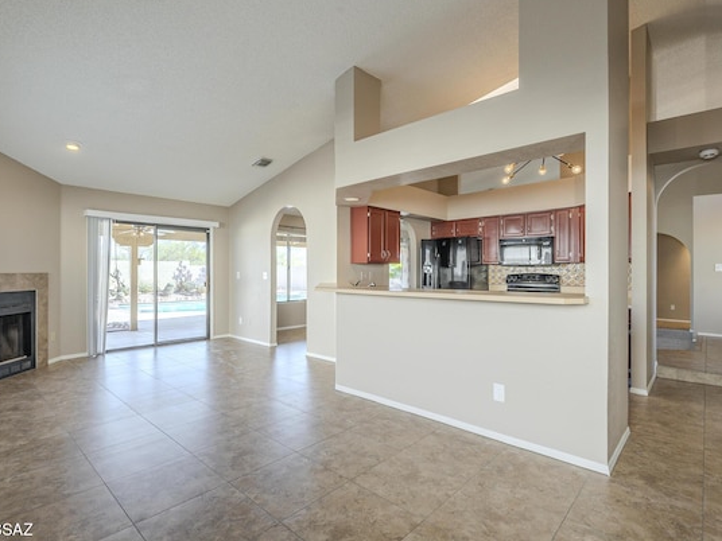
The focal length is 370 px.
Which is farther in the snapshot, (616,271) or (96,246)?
(96,246)

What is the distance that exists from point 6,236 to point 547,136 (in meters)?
5.88

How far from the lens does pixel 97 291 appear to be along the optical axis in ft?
17.8

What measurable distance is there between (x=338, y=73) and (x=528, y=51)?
1897 millimetres

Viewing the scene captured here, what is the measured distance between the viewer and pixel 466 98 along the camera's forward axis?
4.73 meters

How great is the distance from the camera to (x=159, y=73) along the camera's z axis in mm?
3280

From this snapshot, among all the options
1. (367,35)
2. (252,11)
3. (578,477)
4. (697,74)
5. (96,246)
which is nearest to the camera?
(578,477)

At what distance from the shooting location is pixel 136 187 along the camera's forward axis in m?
5.63

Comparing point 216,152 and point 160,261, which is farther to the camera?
point 160,261

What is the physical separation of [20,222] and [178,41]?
11.4 feet

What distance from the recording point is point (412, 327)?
11.3 ft

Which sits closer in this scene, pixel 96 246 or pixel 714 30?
pixel 714 30

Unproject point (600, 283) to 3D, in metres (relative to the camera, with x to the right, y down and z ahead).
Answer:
(1.53, 0.08, 2.46)

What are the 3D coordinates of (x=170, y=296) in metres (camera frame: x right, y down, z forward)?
(-3.38, 0.46, 6.42)

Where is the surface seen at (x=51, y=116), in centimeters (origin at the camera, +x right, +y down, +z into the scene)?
(-315, -157, 364)

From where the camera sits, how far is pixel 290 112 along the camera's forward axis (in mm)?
4309

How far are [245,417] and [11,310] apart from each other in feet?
12.0

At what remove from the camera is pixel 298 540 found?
5.86ft

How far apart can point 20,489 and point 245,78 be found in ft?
11.8

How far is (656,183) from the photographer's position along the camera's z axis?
462cm

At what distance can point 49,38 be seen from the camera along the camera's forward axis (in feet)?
8.81

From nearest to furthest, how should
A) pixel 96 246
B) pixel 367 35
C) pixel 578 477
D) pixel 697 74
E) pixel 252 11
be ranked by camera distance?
pixel 578 477 < pixel 252 11 < pixel 367 35 < pixel 697 74 < pixel 96 246

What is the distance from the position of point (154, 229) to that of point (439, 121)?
517cm
